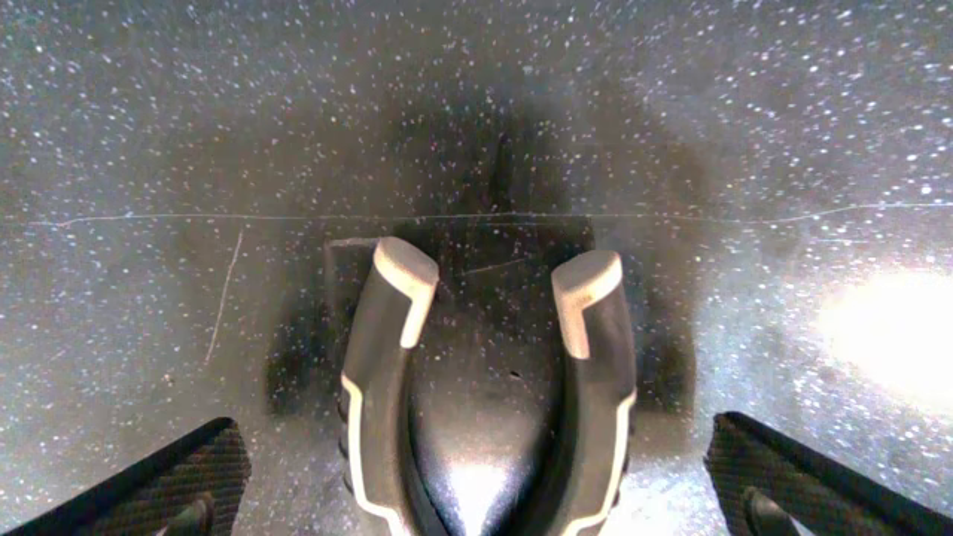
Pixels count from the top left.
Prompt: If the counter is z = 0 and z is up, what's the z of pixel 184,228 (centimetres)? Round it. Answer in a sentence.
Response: It's 0 centimeters up.

